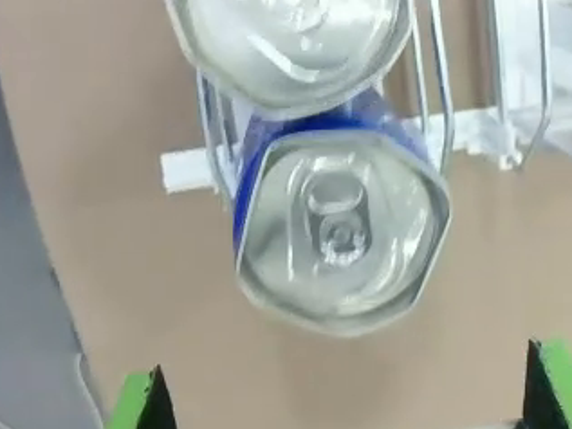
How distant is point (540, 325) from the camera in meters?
0.320

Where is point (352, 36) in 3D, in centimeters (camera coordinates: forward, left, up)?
(13.4, -1.4, 3.8)

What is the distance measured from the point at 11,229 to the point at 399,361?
1.131 m

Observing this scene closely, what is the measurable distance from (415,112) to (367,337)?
11.6cm

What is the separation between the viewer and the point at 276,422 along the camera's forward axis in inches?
13.32

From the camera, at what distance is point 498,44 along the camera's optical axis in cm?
26.1

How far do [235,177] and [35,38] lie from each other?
0.359 feet

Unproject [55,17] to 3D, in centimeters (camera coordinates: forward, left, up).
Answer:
(26.6, 10.2, 8.5)

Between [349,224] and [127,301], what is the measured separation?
7.57 inches

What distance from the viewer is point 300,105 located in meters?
0.139

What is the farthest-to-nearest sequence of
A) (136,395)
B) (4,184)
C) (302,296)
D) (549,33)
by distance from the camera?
(4,184) > (549,33) > (302,296) > (136,395)

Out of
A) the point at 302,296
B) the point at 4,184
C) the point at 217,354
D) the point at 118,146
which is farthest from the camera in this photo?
the point at 4,184

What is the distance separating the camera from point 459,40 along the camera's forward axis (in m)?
0.267

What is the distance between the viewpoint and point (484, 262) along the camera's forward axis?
0.306 m

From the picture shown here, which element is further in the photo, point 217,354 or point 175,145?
point 217,354

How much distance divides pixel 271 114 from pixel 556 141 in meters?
0.167

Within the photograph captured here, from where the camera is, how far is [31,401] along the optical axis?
4.640ft

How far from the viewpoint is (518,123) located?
271 millimetres

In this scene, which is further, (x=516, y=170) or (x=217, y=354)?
(x=217, y=354)

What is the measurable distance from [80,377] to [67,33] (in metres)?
1.260

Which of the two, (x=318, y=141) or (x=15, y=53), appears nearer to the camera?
(x=318, y=141)

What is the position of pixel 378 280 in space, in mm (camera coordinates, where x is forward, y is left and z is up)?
(153, -22, -16)

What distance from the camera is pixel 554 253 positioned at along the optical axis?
0.306 metres
